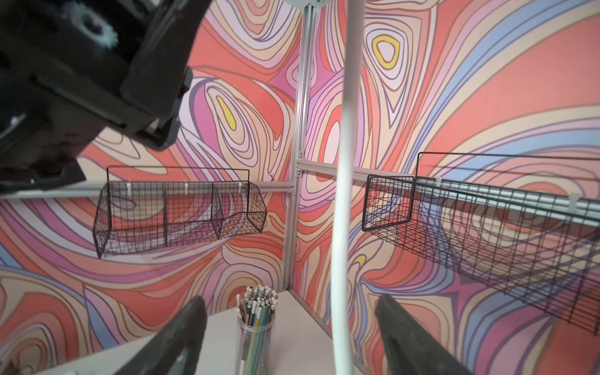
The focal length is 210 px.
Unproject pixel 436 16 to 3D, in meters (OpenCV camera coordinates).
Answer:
(0.303, -0.329, 0.433)

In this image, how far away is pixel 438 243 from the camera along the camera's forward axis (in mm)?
426

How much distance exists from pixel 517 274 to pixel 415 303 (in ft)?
0.615

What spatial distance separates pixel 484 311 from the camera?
36.7cm

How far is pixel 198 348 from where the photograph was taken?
0.286ft

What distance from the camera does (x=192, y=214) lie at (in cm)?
61.7

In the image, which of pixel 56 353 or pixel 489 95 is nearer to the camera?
pixel 489 95

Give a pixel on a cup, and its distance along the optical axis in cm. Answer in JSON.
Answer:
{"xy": [256, 331], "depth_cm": 42.5}

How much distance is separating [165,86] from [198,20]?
3.2 cm

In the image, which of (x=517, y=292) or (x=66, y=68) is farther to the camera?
(x=517, y=292)

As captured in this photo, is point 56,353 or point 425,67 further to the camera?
point 56,353

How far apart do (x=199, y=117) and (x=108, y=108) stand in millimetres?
548

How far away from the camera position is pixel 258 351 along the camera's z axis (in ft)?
1.425

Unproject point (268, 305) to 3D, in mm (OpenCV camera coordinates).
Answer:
(-43, 225, 429)

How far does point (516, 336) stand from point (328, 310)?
43.7 centimetres

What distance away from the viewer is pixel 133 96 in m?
0.095

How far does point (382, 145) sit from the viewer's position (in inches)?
20.83

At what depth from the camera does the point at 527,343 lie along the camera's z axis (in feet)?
1.063
